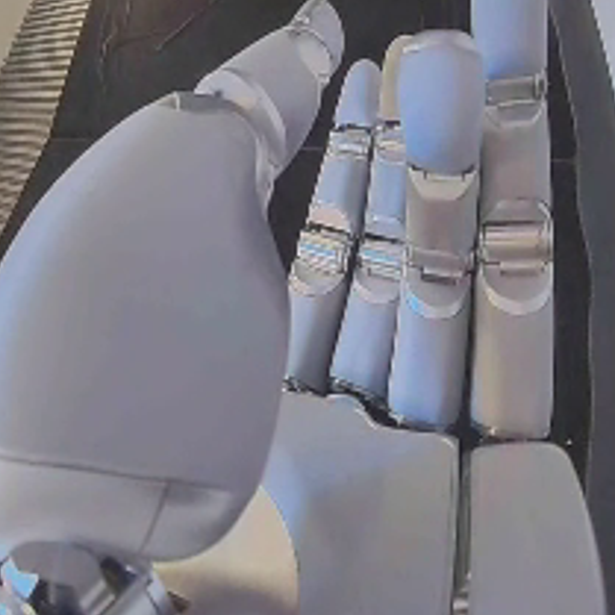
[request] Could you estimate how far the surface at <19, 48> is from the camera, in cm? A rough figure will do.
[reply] 115
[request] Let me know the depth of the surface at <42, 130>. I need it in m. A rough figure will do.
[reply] 1.02
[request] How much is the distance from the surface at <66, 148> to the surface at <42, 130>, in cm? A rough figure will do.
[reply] 17
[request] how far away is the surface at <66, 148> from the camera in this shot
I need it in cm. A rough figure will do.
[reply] 96
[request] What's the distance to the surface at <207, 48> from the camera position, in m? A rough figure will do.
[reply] 0.88
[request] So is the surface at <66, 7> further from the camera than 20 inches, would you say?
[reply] yes
